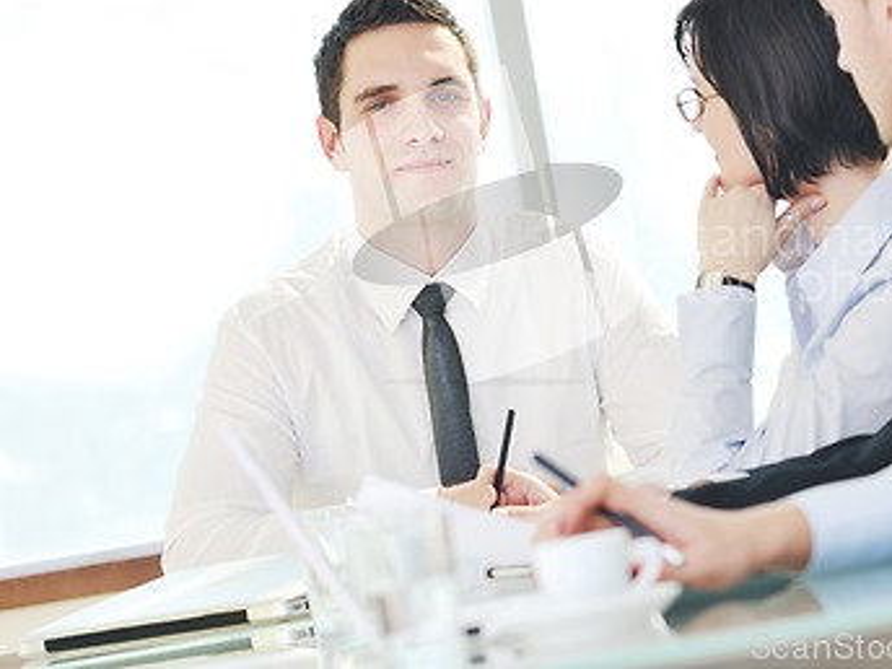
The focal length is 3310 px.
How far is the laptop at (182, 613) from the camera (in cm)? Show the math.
Edges: (21, 642), (308, 589)
True span ≈ 22.6 cm
Span in pixels = √((308 - 21)² + (642 - 589)²) = 292 px
Distance = focal length · true span / span in pixels = 3310 · 22.6 / 292 = 256.2 cm
